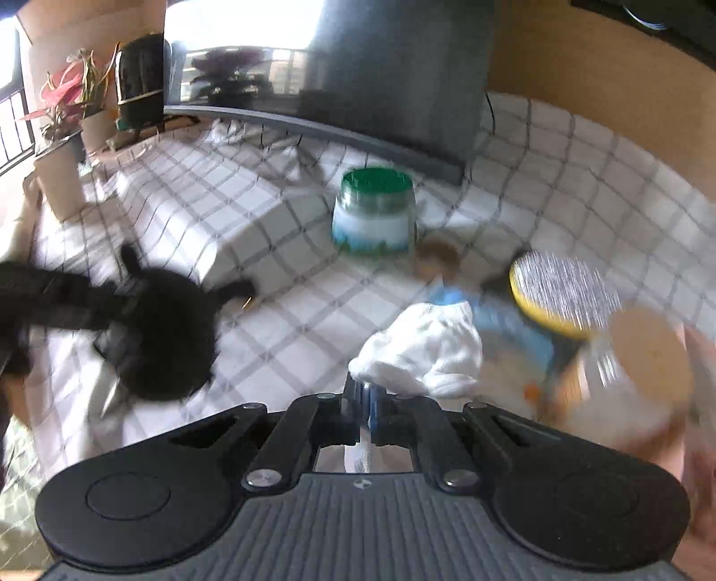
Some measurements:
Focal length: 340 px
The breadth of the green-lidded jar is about 7.5 centimetres.
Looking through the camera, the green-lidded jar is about 28.2 centimetres away.
